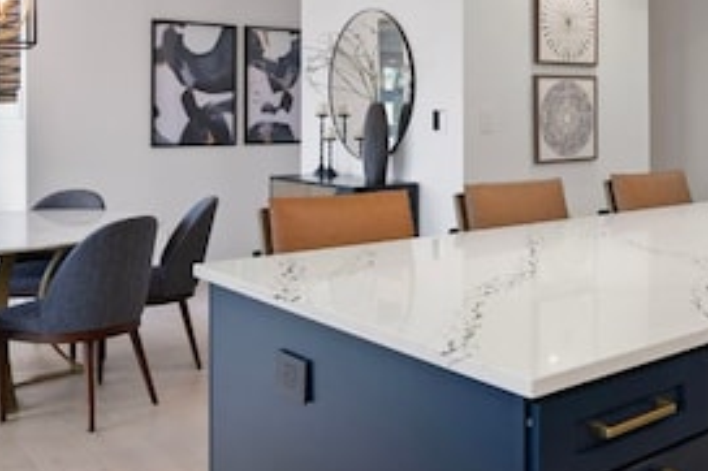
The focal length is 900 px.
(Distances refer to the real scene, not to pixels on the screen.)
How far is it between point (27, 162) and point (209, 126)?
126 cm

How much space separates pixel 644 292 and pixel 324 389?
67cm

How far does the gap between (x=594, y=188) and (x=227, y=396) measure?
3.45m

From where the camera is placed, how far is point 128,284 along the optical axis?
3903mm

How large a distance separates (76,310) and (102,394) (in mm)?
654

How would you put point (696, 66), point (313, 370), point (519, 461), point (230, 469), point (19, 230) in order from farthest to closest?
point (696, 66)
point (19, 230)
point (230, 469)
point (313, 370)
point (519, 461)

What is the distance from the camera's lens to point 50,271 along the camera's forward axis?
4146mm

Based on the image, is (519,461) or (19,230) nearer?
(519,461)

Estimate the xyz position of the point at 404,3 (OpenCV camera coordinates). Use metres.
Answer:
(0.29, -1.31, 5.01)

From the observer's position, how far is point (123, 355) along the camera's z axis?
5.07 meters

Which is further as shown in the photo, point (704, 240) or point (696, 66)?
point (696, 66)

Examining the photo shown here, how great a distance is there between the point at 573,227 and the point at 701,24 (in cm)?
404

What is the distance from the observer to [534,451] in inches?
52.4

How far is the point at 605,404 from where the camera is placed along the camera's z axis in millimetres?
1400

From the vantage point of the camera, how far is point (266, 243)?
2657mm

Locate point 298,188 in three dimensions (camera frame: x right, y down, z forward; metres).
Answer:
(-0.32, -0.30, 5.64)

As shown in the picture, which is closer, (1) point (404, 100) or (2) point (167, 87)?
(1) point (404, 100)

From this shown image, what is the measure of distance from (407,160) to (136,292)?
175 cm

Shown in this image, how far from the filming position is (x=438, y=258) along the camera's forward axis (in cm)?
232

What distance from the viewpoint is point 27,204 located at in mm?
6555

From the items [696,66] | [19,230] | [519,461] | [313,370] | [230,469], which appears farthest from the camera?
[696,66]

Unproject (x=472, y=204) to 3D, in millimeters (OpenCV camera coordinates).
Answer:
(418, -109, 3125)

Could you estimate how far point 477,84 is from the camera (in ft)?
15.1
